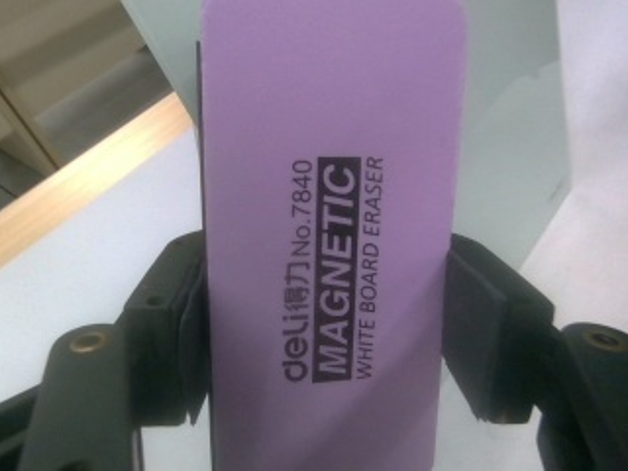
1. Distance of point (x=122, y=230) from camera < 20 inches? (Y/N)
Y
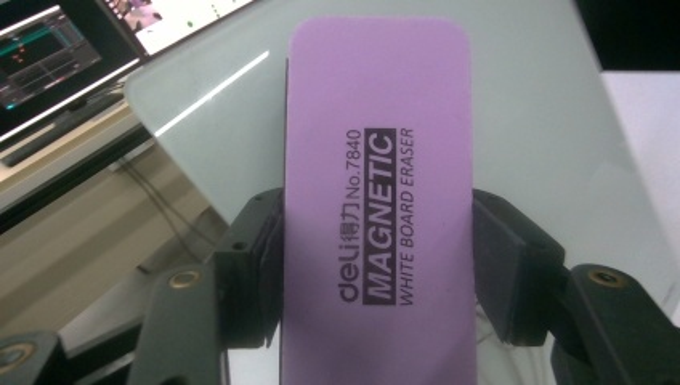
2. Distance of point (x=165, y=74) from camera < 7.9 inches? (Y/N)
Y
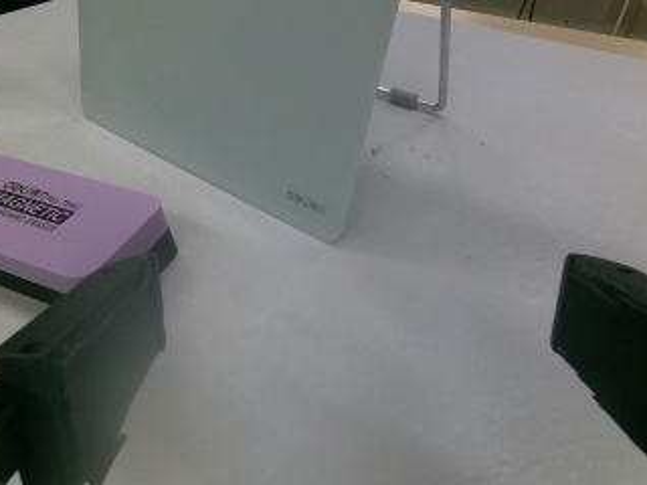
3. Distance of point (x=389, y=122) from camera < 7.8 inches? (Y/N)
N
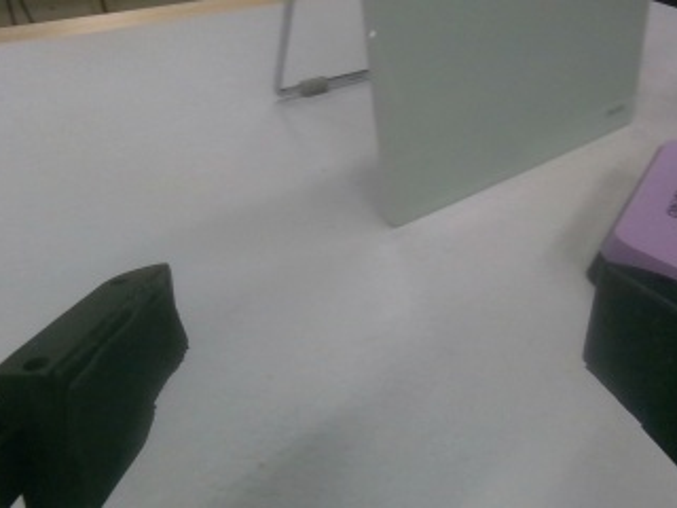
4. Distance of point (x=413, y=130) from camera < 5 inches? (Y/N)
N
